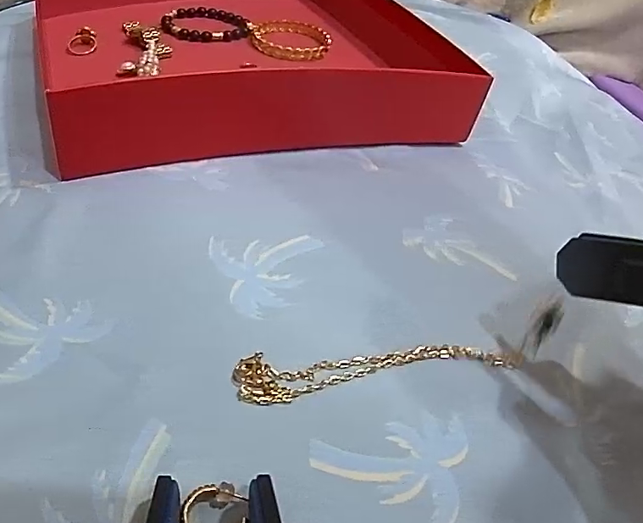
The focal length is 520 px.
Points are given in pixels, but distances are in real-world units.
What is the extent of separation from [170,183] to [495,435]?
169mm

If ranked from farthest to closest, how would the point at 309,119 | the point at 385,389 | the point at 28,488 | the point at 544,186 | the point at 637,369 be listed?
the point at 544,186 > the point at 309,119 > the point at 637,369 > the point at 385,389 > the point at 28,488

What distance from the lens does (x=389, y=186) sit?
0.259 metres

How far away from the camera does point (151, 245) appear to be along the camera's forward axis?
192 mm

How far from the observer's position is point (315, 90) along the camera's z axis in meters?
0.245

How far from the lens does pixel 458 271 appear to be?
0.218m

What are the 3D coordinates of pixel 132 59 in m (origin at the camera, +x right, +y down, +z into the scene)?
(-0.117, -0.139, 0.313)

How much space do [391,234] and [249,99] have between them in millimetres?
88

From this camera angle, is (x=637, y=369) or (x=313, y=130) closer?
(x=637, y=369)

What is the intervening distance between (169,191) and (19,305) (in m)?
0.088

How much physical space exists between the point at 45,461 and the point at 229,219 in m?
0.124

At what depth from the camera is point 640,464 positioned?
16.0 cm

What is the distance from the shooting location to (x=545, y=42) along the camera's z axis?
617 mm

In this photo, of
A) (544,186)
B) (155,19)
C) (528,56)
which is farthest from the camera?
(528,56)

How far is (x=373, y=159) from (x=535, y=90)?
28.5cm

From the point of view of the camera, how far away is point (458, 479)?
0.141m

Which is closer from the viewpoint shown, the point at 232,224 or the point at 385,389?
the point at 385,389

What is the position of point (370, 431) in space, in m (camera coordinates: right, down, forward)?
(0.016, 0.049, 0.148)

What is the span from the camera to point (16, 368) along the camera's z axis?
136 mm

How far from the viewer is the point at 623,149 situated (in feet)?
1.453

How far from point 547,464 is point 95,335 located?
15.4cm

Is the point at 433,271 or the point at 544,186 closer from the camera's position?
the point at 433,271

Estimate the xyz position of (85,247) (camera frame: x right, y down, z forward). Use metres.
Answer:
(-0.089, -0.007, 0.183)
